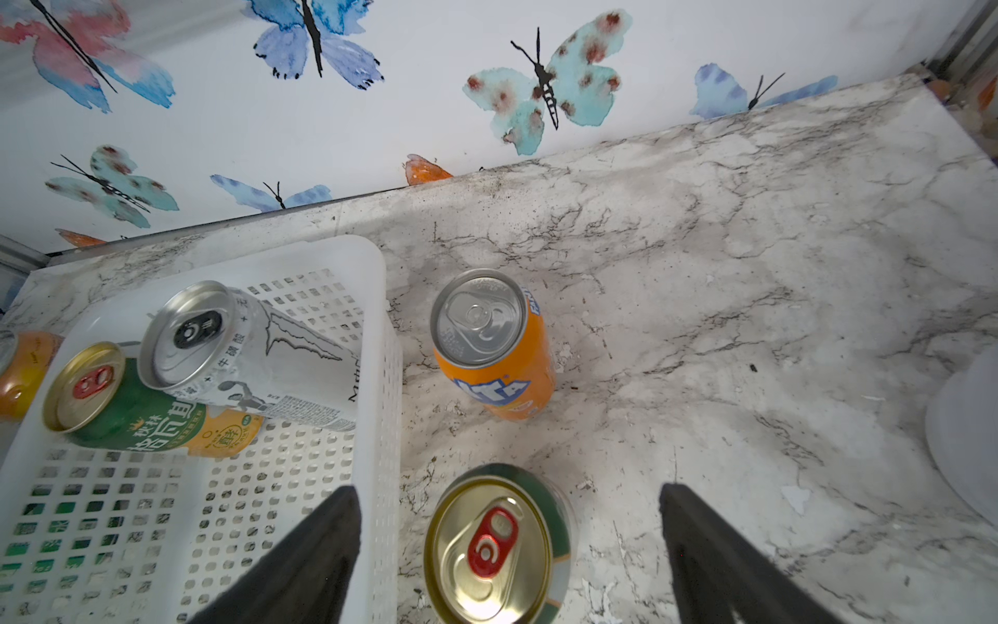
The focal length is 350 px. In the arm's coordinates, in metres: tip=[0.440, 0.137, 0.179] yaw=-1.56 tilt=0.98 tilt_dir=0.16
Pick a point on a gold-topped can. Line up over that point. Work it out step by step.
Gold-topped can: at (497, 553)
Going straight down, the gripper lands at: (532, 511)
Offset right in the image ≈ -0.015 m
Offset up in the image ≈ -0.014 m
Image right, in the arm's axes = (cos(yaw), sin(yaw)) = (cos(-1.56), sin(-1.56)) = (0.011, -1.000)
Image up, in the arm's axes = (-sin(yaw), cos(yaw)) = (1.000, 0.011)
Move = offset right × image right + offset up × image up = -0.015 × (0.011, -1.000) + (-0.014) × (1.000, 0.011) = (-0.014, 0.015) m
New position = tip + move = (0.440, 0.137) + (-0.014, 0.015) = (0.426, 0.152) m
Length of the move = √((-0.014)² + 0.015²) = 0.021 m
Lined up before the move (within 0.02 m)? 0.021 ≥ 0.02, so no
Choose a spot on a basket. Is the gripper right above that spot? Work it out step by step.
Basket: at (133, 534)
Going straight down, the gripper lands at: (532, 511)
Offset right in the image ≈ -0.314 m
Offset up in the image ≈ -0.017 m
Image right, in the arm's axes = (cos(yaw), sin(yaw)) = (cos(-1.56), sin(-1.56)) = (0.011, -1.000)
Image up, in the arm's axes = (-sin(yaw), cos(yaw)) = (1.000, 0.011)
Move = offset right × image right + offset up × image up = -0.314 × (0.011, -1.000) + (-0.017) × (1.000, 0.011) = (-0.020, 0.314) m
New position = tip + move = (0.440, 0.137) + (-0.020, 0.314) = (0.420, 0.451) m
Length of the move = √((-0.020)² + 0.314²) = 0.315 m
Lined up (within 0.02 m)? 0.315 ≥ 0.02, so no
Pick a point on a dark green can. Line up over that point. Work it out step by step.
Dark green can: at (102, 408)
Going straight down, the gripper lands at: (532, 511)
Offset right in the image ≈ -0.257 m
Offset up in the image ≈ 0.049 m
Image right, in the arm's axes = (cos(yaw), sin(yaw)) = (cos(-1.56), sin(-1.56)) = (0.011, -1.000)
Image up, in the arm's axes = (-sin(yaw), cos(yaw)) = (1.000, 0.011)
Move = offset right × image right + offset up × image up = -0.257 × (0.011, -1.000) + 0.049 × (1.000, 0.011) = (0.046, 0.258) m
New position = tip + move = (0.440, 0.137) + (0.046, 0.258) = (0.486, 0.395) m
Length of the move = √(0.046² + 0.258²) = 0.262 m
Lined up before the move (within 0.02 m)? 0.262 ≥ 0.02, so no
